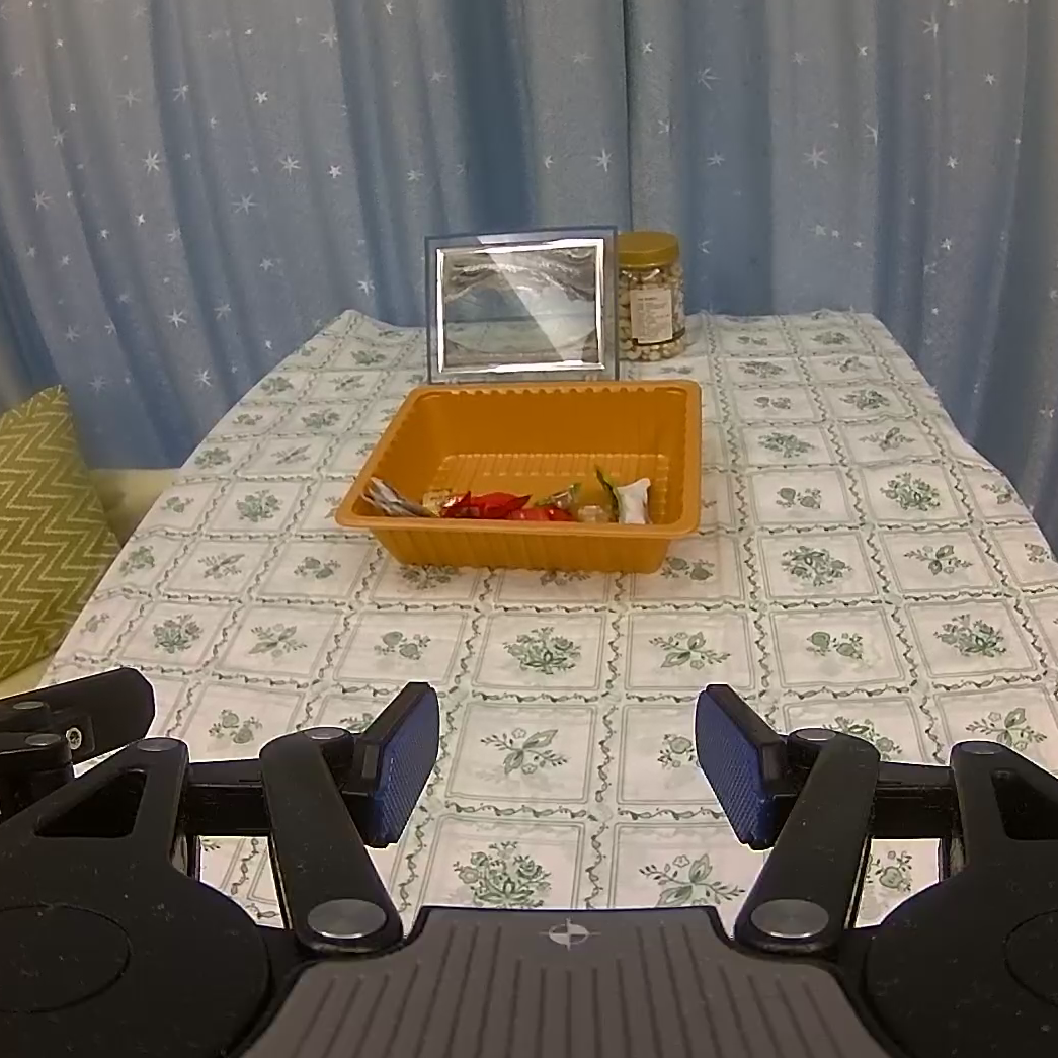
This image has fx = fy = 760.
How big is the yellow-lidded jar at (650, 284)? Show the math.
Real span ≈ 15.4 cm
Edge pixels: (649, 231), (653, 361)
Span in pixels = √((653 - 649)² + (361 - 231)²) = 130 px
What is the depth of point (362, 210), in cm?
97.7
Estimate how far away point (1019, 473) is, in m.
1.070
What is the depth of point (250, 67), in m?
0.852
